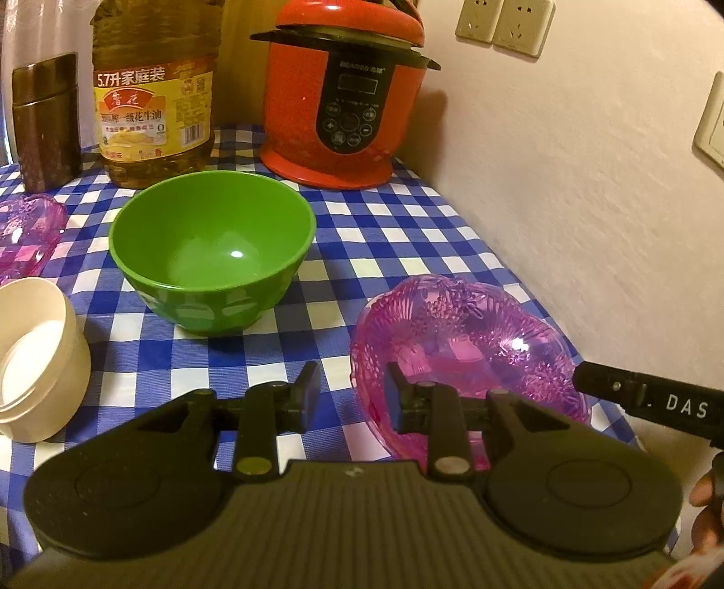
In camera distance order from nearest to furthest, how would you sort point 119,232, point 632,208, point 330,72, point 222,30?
1. point 119,232
2. point 632,208
3. point 330,72
4. point 222,30

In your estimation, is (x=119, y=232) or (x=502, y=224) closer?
(x=119, y=232)

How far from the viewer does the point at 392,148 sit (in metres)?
0.44

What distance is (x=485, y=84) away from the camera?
377mm

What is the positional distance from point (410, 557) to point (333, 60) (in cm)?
39.2

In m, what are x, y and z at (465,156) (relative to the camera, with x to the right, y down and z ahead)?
(0.161, -0.186, 0.441)

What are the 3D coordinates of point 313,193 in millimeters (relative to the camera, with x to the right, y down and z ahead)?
(-50, -118, 416)

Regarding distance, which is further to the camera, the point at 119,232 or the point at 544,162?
the point at 544,162

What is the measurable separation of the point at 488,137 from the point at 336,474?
0.45 metres

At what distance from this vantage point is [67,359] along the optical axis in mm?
146

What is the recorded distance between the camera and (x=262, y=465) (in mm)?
60

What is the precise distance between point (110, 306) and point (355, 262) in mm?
233

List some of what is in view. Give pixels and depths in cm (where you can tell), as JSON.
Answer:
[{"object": "green bowl", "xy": [213, 249], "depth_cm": 27.4}, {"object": "pink patterned plastic bowl", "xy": [466, 345], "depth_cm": 26.9}, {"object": "big oil bottle", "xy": [154, 91], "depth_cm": 27.7}, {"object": "red pressure cooker", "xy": [346, 91], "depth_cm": 33.2}, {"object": "dark jar", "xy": [45, 123]}, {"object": "cream bowl", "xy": [36, 358]}]

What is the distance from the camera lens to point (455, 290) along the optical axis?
0.26 meters

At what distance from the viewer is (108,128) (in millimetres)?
290

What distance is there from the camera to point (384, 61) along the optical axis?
0.31 m

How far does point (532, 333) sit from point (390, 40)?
35.2cm

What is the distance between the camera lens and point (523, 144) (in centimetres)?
34.6
